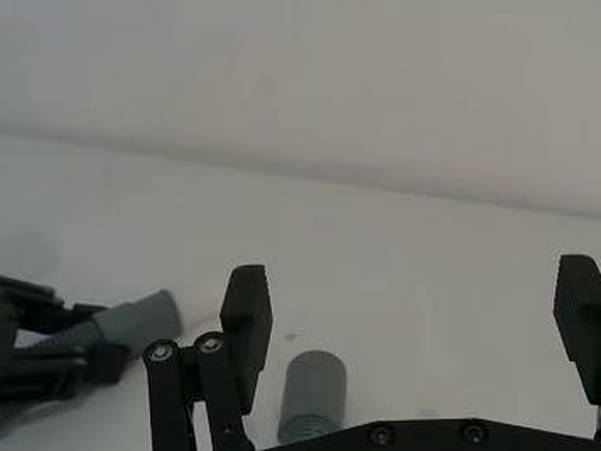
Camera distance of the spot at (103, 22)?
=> 20.2 inches
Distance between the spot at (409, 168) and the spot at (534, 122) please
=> 3.9 inches
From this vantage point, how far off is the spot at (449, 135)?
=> 18.3 inches
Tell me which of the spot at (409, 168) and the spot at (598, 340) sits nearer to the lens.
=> the spot at (598, 340)
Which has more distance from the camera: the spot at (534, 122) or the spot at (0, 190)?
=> the spot at (0, 190)
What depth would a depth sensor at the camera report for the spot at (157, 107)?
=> 21.3 inches
